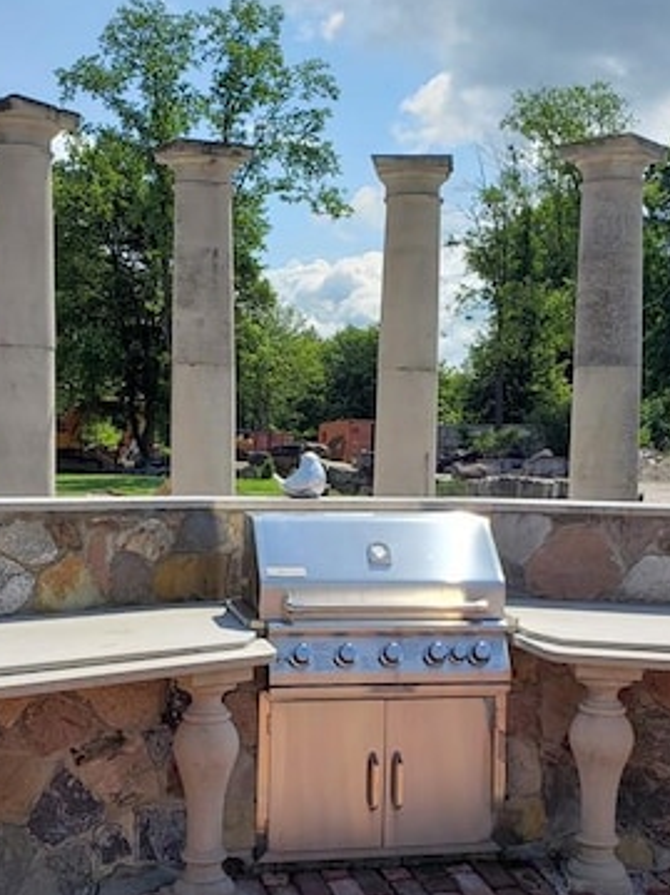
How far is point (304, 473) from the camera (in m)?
4.80
